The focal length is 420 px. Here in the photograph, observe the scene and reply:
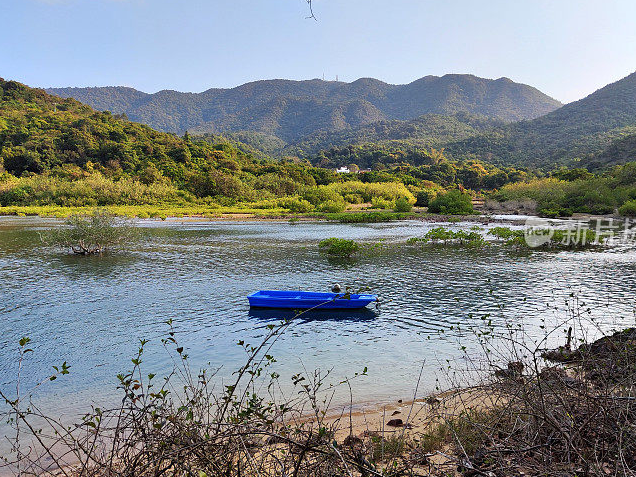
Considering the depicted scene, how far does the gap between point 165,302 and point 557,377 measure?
14.5 meters

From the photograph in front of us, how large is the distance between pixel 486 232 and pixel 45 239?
118 ft

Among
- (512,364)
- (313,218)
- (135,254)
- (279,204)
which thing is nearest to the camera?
(512,364)

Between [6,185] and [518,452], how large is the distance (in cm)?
8133

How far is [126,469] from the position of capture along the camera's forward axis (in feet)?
8.82

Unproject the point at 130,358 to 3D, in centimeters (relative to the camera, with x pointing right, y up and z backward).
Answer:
(-446, -287, -1047)

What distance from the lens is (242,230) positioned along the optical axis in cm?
4618

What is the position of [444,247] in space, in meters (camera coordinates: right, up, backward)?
(9.01, -0.65, -29.36)

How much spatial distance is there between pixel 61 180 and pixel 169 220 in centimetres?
2689

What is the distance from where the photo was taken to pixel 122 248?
31.1 meters

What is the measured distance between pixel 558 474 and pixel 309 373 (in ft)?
23.1

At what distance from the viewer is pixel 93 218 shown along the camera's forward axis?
91.3 ft

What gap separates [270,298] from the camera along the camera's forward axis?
14.5m

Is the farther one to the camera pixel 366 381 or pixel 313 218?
pixel 313 218

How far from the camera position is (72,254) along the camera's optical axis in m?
28.1

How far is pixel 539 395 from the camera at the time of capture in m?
4.08

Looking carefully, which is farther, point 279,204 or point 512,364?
point 279,204

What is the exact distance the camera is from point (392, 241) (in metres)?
33.4

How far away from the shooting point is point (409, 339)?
37.8 feet

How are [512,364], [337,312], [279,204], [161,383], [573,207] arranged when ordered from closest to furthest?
1. [512,364]
2. [161,383]
3. [337,312]
4. [573,207]
5. [279,204]

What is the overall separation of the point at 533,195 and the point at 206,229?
148 feet

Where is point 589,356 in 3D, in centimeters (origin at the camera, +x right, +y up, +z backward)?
(373, -162, -557)

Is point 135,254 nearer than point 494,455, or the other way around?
point 494,455
